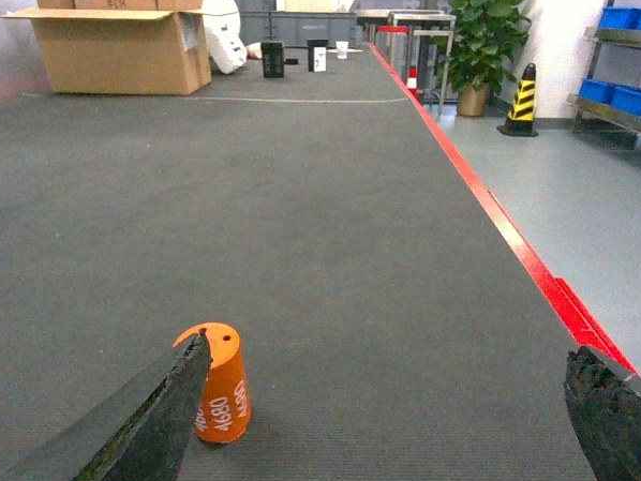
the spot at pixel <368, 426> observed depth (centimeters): 32.5
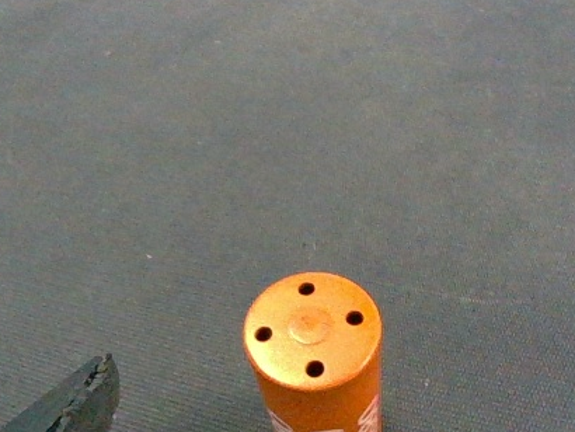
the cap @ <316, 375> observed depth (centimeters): 17.5
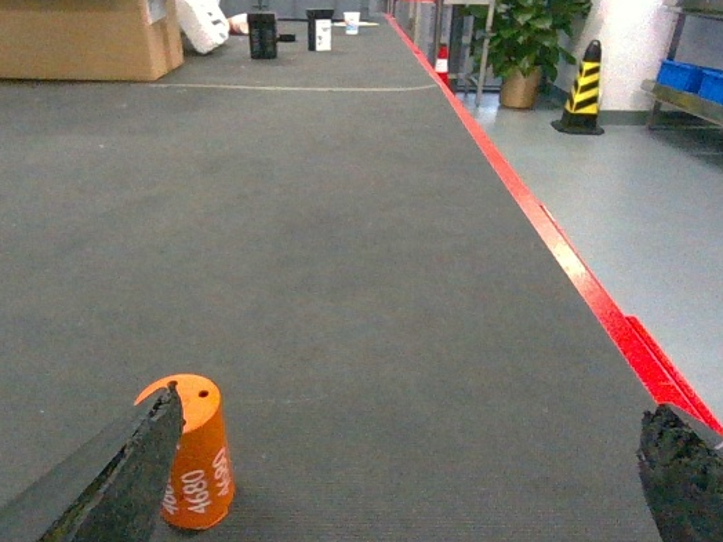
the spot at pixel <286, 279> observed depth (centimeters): 55.4
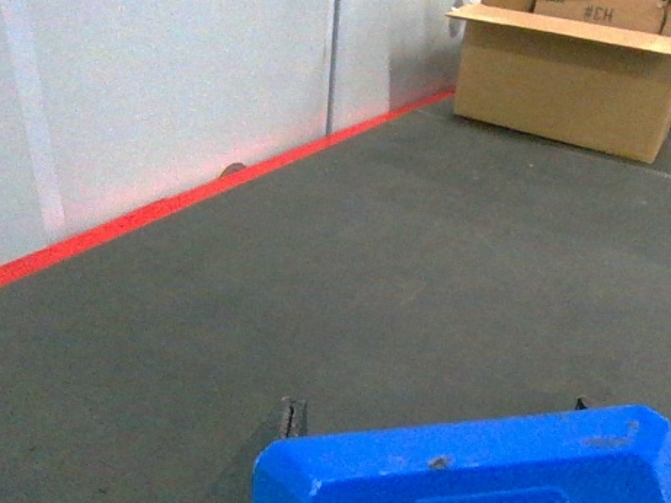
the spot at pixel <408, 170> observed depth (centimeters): 103.8
